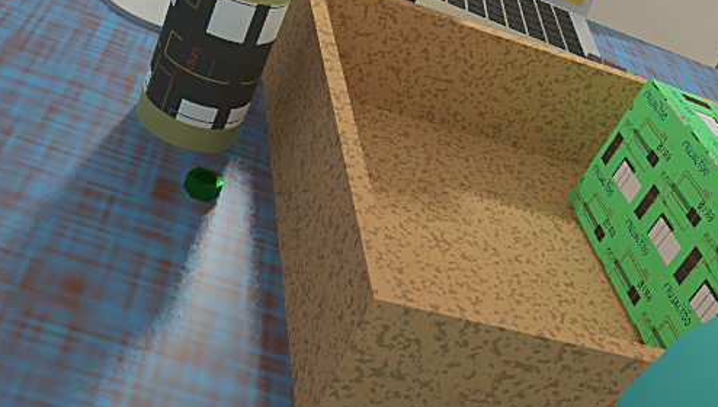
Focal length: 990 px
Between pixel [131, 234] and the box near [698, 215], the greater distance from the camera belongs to the box near [698, 215].
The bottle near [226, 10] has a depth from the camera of 47 cm.
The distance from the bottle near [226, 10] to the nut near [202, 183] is 8 cm.
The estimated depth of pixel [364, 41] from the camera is 61 cm.
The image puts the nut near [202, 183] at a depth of 48 cm.
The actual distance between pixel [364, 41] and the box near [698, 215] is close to 22 cm.
